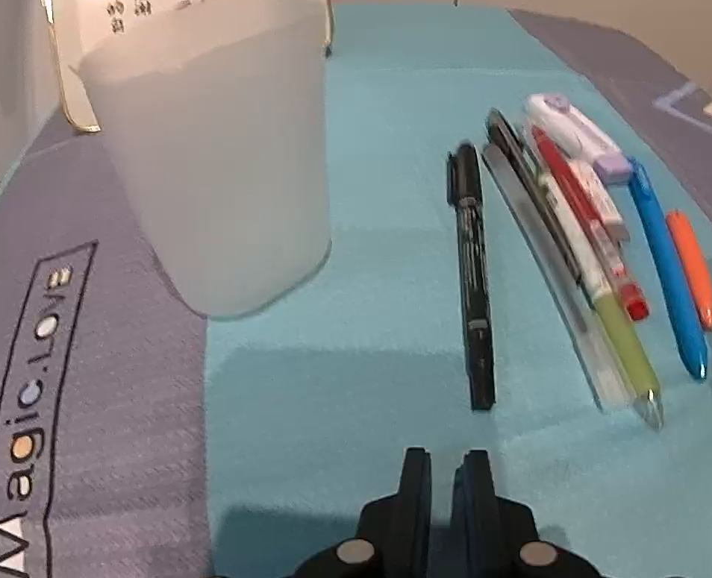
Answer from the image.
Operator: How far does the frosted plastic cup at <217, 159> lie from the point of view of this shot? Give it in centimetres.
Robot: Approx. 11.5 centimetres.
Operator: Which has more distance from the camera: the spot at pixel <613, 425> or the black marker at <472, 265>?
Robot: The black marker at <472, 265>.
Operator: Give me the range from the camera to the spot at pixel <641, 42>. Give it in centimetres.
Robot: Approx. 38.6 centimetres.
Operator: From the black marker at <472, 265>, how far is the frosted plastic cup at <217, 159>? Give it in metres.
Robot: Approx. 0.100 metres.
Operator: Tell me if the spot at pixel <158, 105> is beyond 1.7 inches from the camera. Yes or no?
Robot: Yes.
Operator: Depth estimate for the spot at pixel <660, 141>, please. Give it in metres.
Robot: Approx. 0.242 metres.
